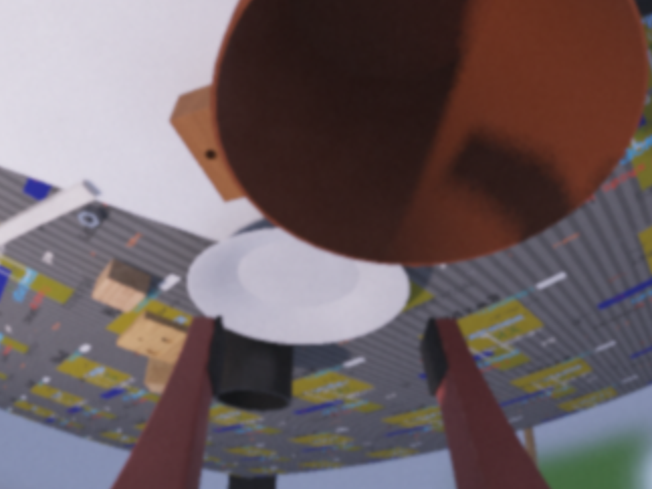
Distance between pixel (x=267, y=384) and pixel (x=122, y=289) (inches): 6 inches
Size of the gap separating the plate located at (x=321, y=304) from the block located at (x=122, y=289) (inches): 2 inches
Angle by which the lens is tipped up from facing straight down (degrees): 53 degrees
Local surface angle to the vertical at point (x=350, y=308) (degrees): 64 degrees
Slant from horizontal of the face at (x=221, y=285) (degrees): 29 degrees
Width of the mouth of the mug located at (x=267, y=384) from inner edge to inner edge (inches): 3 inches
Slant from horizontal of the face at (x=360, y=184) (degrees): 87 degrees
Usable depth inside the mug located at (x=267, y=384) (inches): 3 inches
